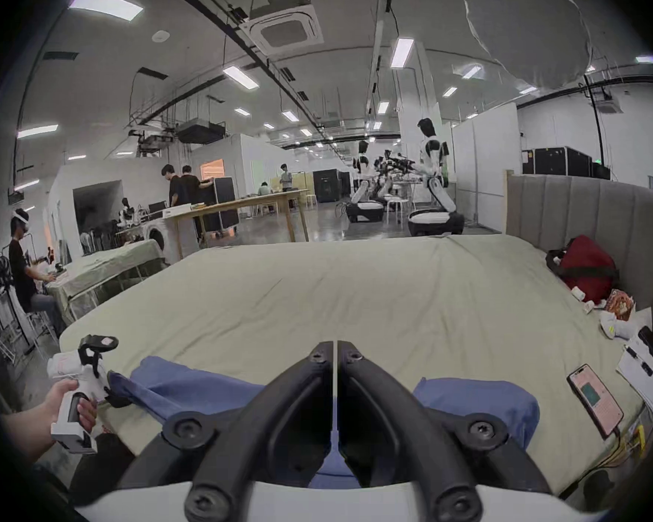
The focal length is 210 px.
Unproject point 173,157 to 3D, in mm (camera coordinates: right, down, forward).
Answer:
(-5713, -3772, 5842)

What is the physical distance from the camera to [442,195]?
2224 mm

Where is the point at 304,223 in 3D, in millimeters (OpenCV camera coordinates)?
(-281, -470, 2630)

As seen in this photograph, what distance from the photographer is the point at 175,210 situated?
7.432 feet

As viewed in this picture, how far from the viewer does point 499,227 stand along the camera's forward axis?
2.192 metres

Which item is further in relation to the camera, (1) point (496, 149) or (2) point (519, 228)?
(1) point (496, 149)

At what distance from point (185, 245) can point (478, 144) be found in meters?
4.492

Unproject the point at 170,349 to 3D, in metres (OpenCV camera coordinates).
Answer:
(-0.379, 0.214, 0.391)

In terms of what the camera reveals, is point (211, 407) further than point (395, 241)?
No

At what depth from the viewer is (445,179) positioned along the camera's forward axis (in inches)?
86.70

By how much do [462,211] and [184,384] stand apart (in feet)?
13.291

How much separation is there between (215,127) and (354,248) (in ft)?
24.378

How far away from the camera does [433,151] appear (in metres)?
1.954

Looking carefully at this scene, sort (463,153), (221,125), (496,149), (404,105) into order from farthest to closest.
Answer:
(221,125), (404,105), (463,153), (496,149)

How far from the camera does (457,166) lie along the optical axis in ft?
10.054

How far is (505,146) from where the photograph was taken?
1.723 meters

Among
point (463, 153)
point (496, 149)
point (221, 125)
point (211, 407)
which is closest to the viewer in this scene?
point (211, 407)

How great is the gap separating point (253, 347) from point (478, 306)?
52.9cm

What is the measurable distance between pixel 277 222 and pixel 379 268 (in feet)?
15.756

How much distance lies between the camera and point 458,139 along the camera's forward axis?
9.302 feet

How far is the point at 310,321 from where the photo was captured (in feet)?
1.583

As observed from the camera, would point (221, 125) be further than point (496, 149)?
Yes

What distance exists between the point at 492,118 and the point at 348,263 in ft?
9.833
